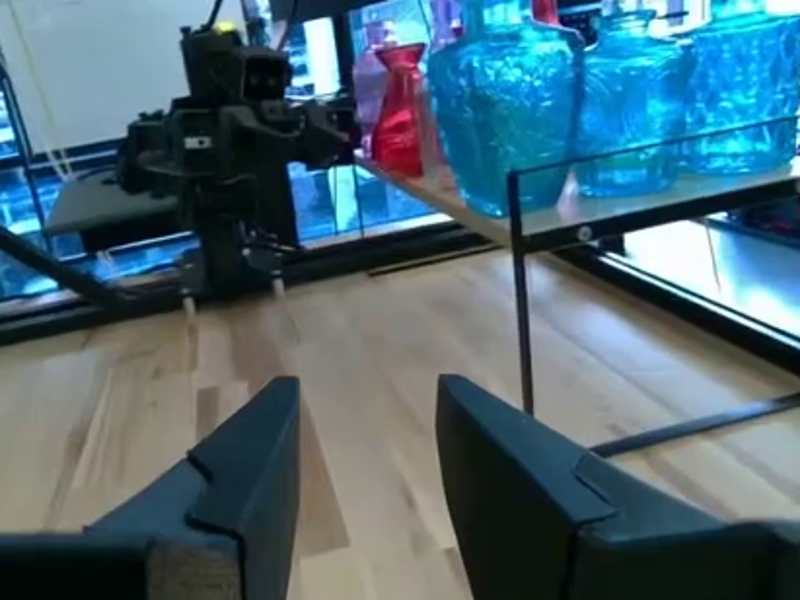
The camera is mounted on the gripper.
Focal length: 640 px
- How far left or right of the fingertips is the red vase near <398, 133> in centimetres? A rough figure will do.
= 6 right
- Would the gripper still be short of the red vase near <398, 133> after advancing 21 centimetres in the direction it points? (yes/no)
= Yes
